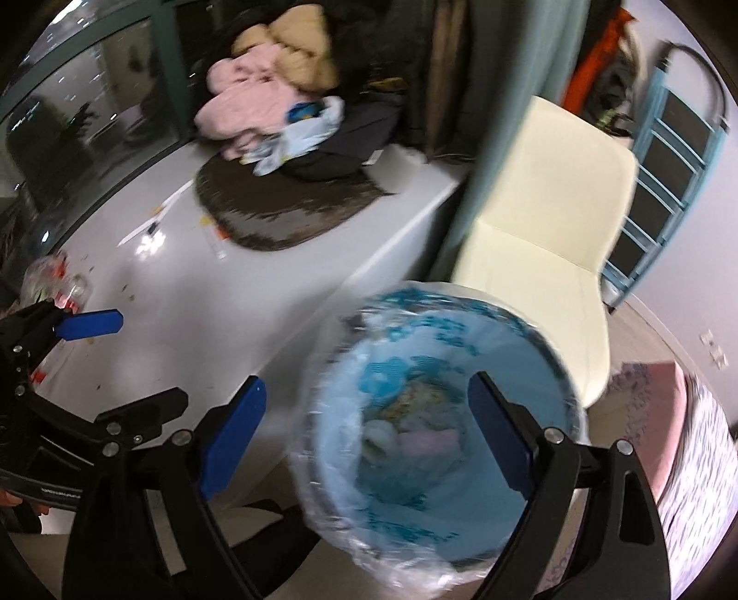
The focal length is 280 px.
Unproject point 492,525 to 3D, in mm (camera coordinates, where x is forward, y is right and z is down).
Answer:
(184, 119, 205)

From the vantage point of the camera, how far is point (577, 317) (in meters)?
0.530

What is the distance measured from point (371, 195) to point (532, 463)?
1.476 feet

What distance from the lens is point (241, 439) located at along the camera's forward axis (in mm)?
83

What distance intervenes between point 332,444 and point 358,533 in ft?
0.273

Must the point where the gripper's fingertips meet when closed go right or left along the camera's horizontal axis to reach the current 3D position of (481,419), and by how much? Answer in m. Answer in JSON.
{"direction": "right", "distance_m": 0.044}

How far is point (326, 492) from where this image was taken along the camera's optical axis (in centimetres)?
17.0

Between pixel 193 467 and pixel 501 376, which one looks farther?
pixel 501 376

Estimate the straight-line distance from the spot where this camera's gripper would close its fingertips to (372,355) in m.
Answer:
0.130

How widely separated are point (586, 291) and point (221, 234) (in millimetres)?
834

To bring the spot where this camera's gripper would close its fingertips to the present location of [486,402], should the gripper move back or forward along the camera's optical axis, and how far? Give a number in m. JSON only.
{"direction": "back", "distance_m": 0.034}

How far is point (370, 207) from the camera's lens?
0.467 m

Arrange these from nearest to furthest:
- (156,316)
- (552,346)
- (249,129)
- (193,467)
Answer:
(193,467) → (552,346) → (156,316) → (249,129)

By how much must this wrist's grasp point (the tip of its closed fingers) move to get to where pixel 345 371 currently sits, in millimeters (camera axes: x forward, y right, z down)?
(94, -18, 17)

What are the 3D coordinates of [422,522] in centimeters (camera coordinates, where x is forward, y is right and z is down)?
(23.1, 6.1, 23.0)

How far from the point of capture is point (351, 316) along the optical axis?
0.239m

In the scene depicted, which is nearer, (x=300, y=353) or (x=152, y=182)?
(x=300, y=353)

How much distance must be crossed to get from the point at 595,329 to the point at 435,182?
51.3cm

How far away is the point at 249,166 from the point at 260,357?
382 mm

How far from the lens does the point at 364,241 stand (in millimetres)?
426

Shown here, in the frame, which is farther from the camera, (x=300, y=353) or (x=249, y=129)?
(x=249, y=129)

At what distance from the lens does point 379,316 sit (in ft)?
0.790

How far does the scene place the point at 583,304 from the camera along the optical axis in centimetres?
54.9

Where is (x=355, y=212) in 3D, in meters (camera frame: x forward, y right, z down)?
(0.440, -0.017, -0.151)

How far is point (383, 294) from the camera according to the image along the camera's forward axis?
0.811 feet

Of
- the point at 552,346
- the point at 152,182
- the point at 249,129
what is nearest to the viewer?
the point at 552,346

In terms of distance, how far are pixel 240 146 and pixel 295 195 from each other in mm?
198
